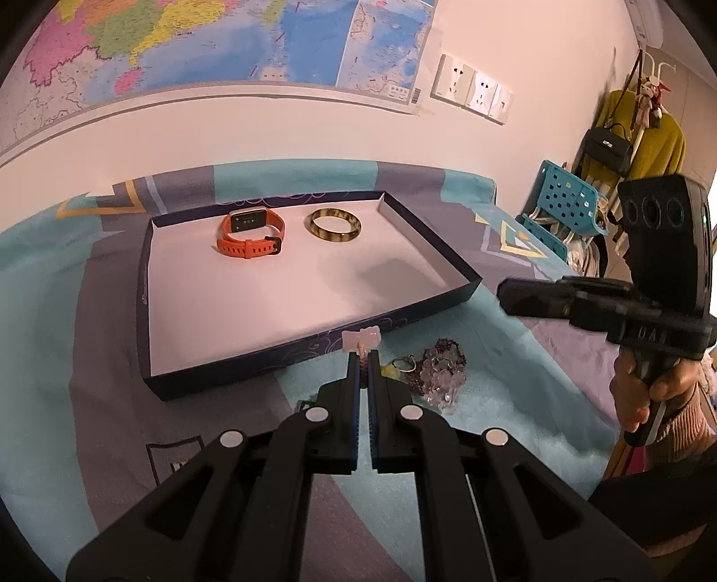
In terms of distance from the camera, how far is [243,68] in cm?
23.2

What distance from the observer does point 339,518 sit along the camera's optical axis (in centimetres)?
11.8

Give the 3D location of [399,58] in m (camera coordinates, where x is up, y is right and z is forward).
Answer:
(0.355, 0.060, 0.309)

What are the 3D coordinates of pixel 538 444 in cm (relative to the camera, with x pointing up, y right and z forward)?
(-13.0, 15.0, 16.9)

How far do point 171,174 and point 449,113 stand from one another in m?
0.479

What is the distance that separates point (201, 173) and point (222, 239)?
0.136 metres

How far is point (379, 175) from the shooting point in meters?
0.437

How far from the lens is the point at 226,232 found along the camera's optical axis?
0.881 ft

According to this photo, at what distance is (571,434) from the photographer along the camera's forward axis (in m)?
0.178

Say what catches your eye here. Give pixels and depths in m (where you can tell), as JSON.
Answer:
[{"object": "bed", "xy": [516, 381], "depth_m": 0.215}, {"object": "small pink charm", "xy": [361, 337]}]

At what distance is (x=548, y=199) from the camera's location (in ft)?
2.432

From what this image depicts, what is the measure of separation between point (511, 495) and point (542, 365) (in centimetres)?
25.1

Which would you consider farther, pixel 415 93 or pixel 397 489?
pixel 415 93

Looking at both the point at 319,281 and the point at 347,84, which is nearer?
the point at 319,281

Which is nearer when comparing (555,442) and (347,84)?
(555,442)

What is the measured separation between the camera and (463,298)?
0.272 m

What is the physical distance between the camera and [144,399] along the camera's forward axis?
13.4 cm

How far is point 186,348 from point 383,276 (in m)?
0.196
